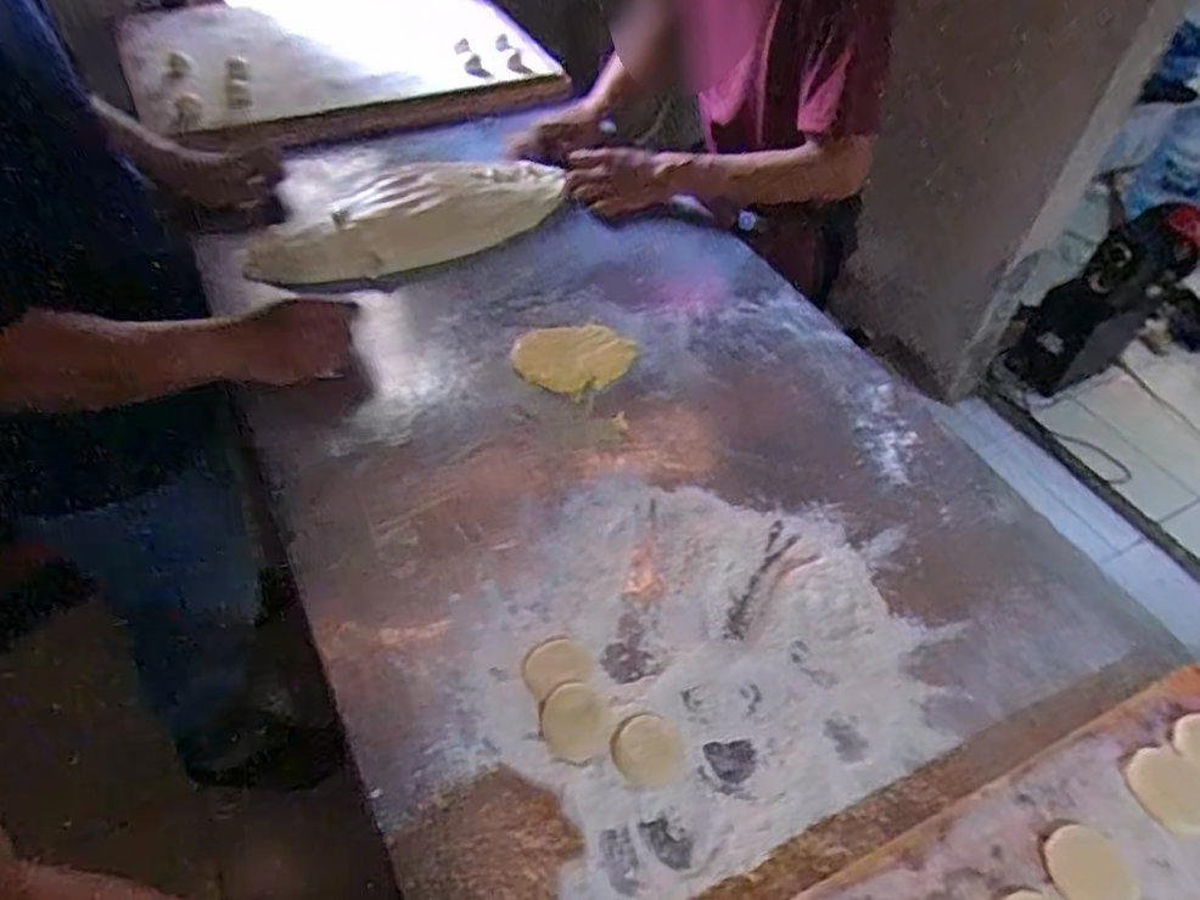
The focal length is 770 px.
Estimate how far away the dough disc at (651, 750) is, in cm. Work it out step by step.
Endpoints: (646, 712), (646, 788)
Actual size ≈ 5.3 cm
Apparent size = 788 - 712 = 76 px
Distance from the camera = focal length · actual size / apparent size = 770 · 5.3 / 76 = 53.7 cm
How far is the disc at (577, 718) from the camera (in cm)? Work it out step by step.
Endpoints: (574, 682), (574, 764)
Actual size ≈ 5.9 cm
Apparent size = 764 - 682 = 82 px
Distance from the camera = focal length · actual size / apparent size = 770 · 5.9 / 82 = 55.4 cm
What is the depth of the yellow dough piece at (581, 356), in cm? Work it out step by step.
Endpoints: (512, 365), (637, 353)
Actual size ≈ 13.3 cm
Apparent size = √((637 - 512)² + (365 - 353)²) = 126 px
Distance from the camera = focal length · actual size / apparent size = 770 · 13.3 / 126 = 81.3 cm
